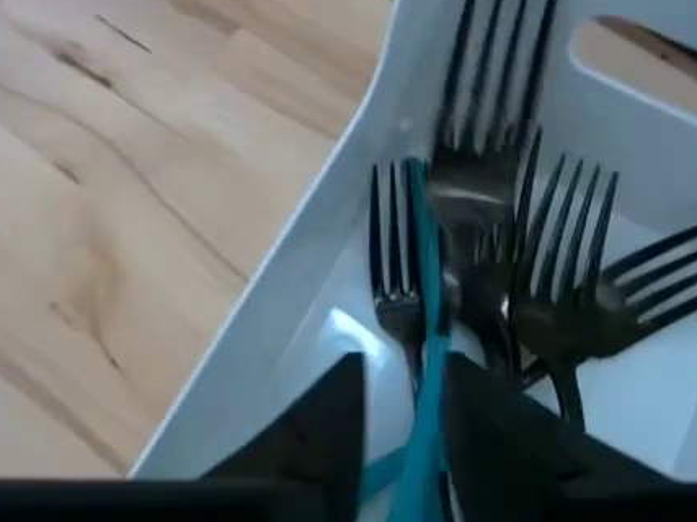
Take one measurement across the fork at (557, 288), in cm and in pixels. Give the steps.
Actual size: about 2.6 cm
Edges: (513, 283), (595, 294)
Size in the image = sqrt((595 - 513)^2 + (294 - 283)^2) = 83 px
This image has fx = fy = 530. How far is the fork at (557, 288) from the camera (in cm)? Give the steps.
Distance from the camera = focal length * actual size / size in the image = 530 * 2.6 / 83 = 16.6 cm
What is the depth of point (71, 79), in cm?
19.9
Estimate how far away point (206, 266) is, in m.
0.179
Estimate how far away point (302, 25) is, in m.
0.206
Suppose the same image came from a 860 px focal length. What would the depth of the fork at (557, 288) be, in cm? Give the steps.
Distance from the camera = focal length * actual size / size in the image = 860 * 2.6 / 83 = 26.9 cm
